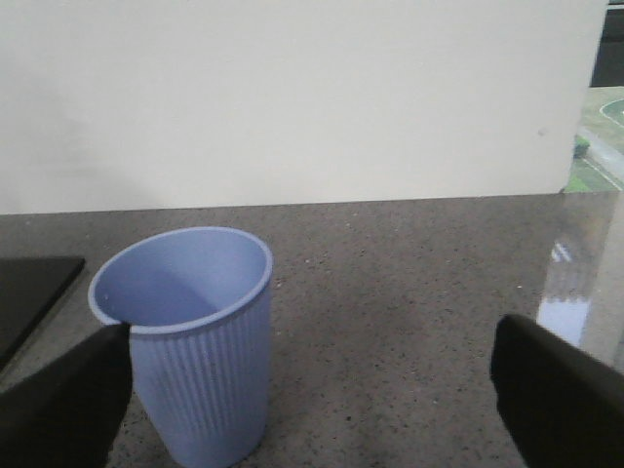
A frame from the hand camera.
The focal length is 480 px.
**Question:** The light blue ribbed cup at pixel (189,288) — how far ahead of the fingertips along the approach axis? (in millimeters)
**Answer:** 143 mm from the fingertips.

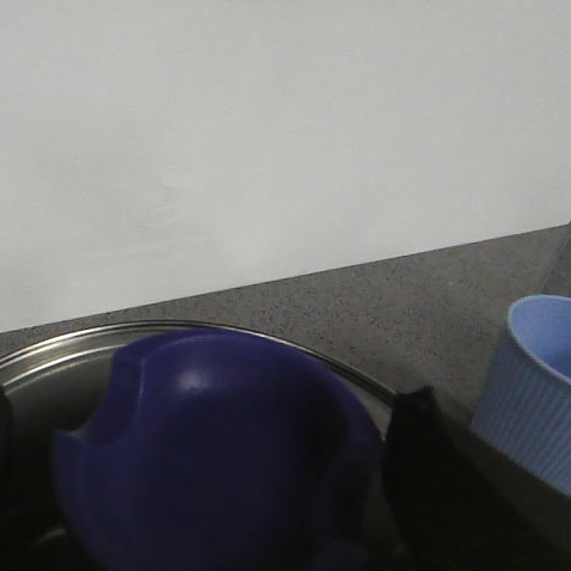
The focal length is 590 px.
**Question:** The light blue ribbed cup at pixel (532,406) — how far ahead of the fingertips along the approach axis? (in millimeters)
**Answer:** 153 mm from the fingertips.

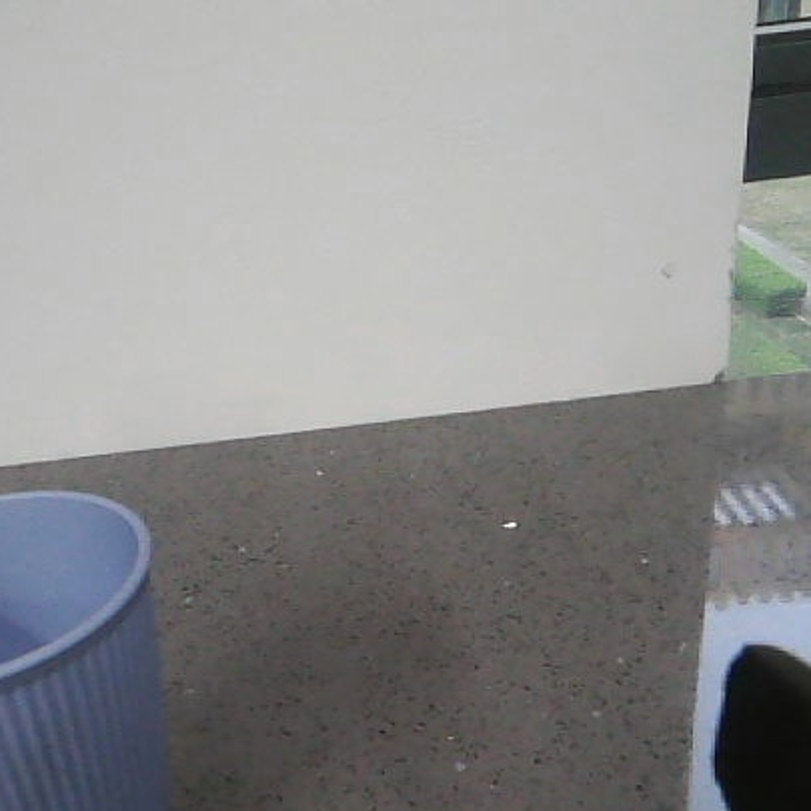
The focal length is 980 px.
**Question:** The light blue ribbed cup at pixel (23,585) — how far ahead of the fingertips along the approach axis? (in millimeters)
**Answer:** 153 mm from the fingertips.

